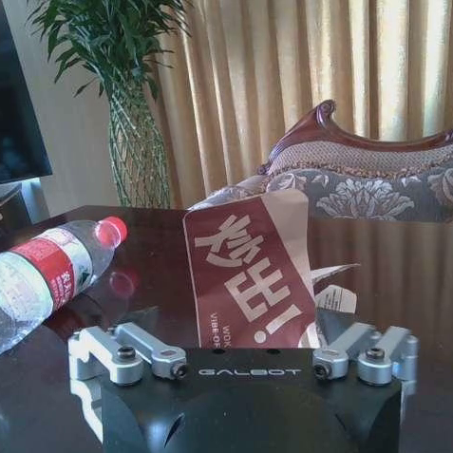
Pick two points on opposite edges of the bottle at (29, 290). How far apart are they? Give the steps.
Actual size ≈ 6.1 cm
Opposite edges: (6, 251), (46, 318)
Apparent size = sqrt((46 - 6)^2 + (318 - 251)^2) = 78 px
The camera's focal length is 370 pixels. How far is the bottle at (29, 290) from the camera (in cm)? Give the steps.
Depth = focal length * actual size / apparent size = 370 * 6.1 / 78 = 28.9 cm
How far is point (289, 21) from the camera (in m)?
2.004
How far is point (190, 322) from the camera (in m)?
0.280
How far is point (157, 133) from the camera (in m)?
2.006
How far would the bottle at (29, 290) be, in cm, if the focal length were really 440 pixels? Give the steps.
Depth = focal length * actual size / apparent size = 440 * 6.1 / 78 = 34.4 cm
